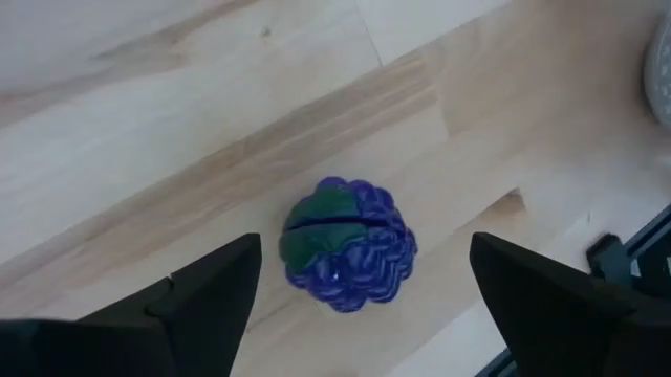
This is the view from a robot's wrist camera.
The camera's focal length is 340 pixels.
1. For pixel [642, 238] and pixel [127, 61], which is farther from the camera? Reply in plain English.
Of pixel [642, 238] and pixel [127, 61], the more distant from the viewpoint is pixel [642, 238].
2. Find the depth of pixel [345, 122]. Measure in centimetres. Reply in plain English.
From the viewpoint of this photo, pixel [345, 122] is 15.3cm away.
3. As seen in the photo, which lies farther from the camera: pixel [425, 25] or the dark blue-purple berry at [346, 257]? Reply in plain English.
Ranking pixel [425, 25] and the dark blue-purple berry at [346, 257] by depth, the farther comes out as pixel [425, 25].
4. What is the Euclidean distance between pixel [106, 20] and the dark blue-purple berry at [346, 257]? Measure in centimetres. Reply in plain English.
The 3D distance between pixel [106, 20] and the dark blue-purple berry at [346, 257] comes to 11.8cm.
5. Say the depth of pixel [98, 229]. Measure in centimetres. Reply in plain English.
The camera sees pixel [98, 229] at a depth of 12.3cm.
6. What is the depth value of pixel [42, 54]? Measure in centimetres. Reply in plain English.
Relative to the camera, pixel [42, 54] sits at a depth of 11.2cm.
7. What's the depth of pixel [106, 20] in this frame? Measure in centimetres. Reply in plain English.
Looking through the camera, pixel [106, 20] is about 11.7cm away.
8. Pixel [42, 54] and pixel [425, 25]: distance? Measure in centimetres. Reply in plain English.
A string stretched from pixel [42, 54] to pixel [425, 25] would measure 15.3cm.
